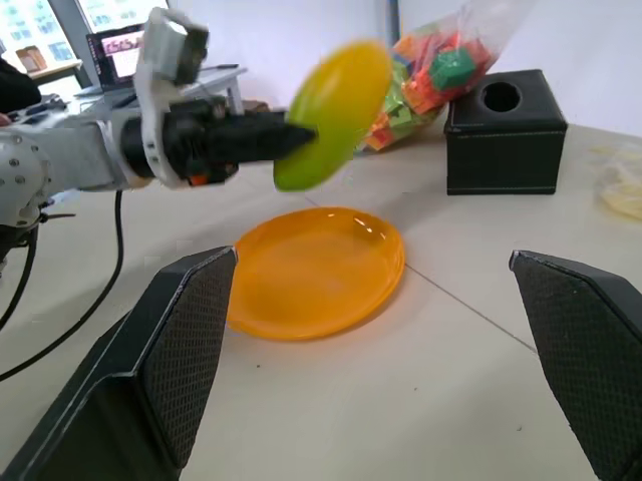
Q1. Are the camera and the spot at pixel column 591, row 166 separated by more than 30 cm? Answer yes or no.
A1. yes

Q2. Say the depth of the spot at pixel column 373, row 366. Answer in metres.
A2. approximately 0.308 m

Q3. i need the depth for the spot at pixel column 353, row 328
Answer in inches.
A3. approximately 13.5 in

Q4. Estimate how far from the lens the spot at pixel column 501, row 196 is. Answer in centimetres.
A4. approximately 47.5 cm

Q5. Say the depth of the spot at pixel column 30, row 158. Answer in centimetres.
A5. approximately 27.6 cm

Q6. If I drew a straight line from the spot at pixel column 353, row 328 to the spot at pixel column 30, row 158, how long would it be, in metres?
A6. approximately 0.277 m

